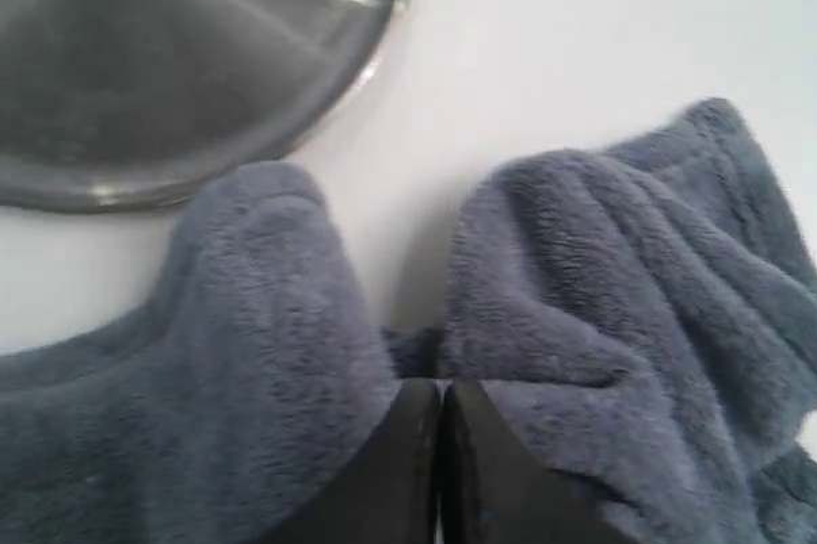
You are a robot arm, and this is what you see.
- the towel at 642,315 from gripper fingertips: 0.12 m
